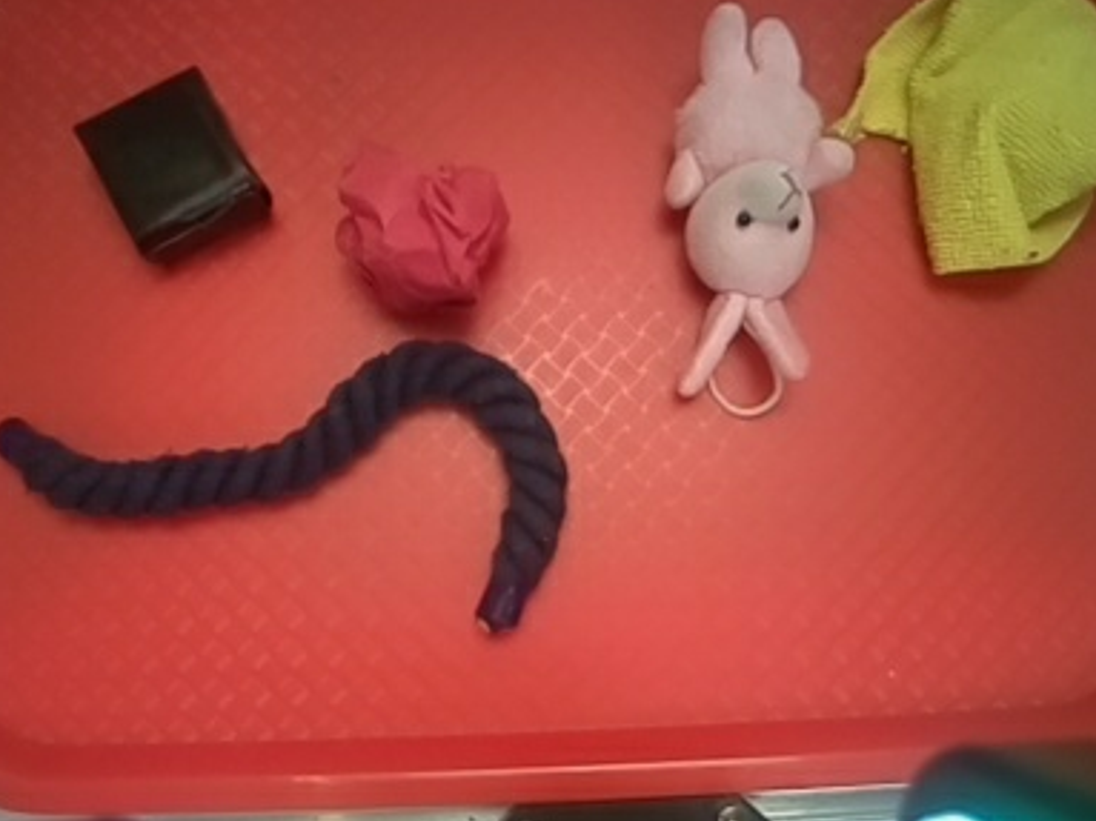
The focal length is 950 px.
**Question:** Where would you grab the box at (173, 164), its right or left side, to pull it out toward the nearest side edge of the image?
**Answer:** left

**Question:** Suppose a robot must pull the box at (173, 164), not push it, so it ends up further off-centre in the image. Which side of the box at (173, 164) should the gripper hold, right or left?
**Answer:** left

